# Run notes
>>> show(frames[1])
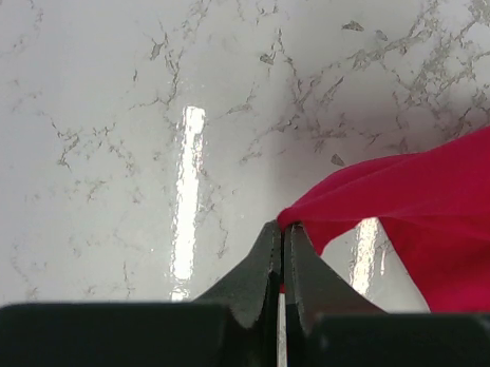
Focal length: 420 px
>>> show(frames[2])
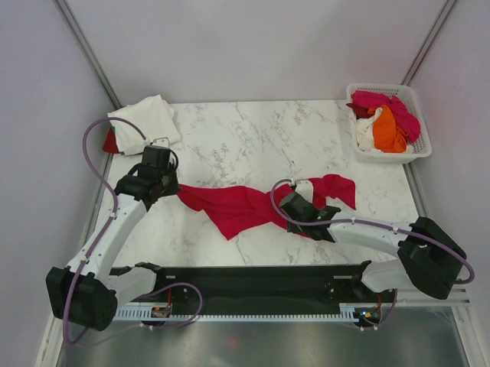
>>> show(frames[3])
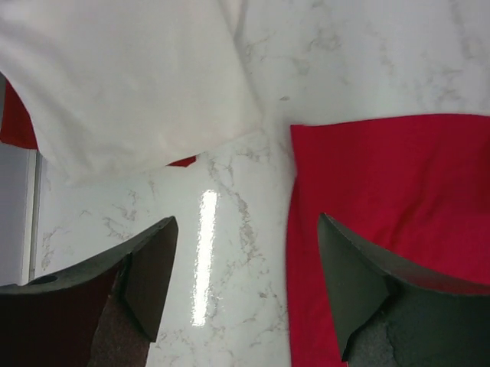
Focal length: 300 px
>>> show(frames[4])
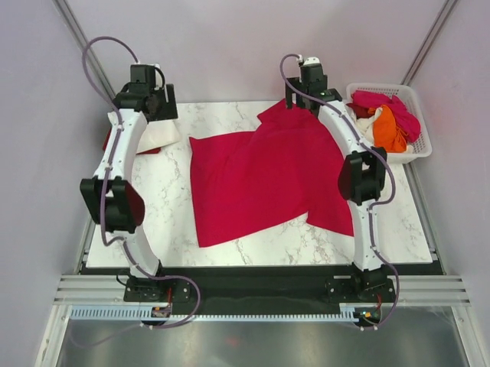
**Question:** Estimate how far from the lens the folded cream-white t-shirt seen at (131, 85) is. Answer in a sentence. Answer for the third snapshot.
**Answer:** Along the camera's viewing axis, the folded cream-white t-shirt seen at (131, 85) is 11.4 inches out.

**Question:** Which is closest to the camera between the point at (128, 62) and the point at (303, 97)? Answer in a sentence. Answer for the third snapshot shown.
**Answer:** Between the point at (128, 62) and the point at (303, 97), the one that comes first in depth is the point at (128, 62).

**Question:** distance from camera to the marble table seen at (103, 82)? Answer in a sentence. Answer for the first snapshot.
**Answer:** From the lens, the marble table seen at (103, 82) is about 11.2 inches away.

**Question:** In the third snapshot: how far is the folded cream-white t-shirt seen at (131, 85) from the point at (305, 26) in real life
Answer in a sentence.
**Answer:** Going straight from the point at (305, 26) to the folded cream-white t-shirt seen at (131, 85) covers 8.6 inches.

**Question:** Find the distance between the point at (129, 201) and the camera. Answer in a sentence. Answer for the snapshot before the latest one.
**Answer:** As far as I can tell, the point at (129, 201) is 14.9 inches from the camera.

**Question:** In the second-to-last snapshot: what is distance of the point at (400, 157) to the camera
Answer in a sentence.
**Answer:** Relative to the camera, the point at (400, 157) sits at a depth of 14.4 inches.

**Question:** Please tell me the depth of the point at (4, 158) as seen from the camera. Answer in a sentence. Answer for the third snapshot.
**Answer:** The point at (4, 158) sits 14.4 inches from the camera.

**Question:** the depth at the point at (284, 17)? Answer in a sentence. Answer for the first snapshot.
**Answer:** The estimated depth of the point at (284, 17) from the camera is 10.7 inches.

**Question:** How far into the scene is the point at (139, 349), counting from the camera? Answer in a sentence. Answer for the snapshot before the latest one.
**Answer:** From where the picture was taken, the point at (139, 349) is about 3.8 inches away.

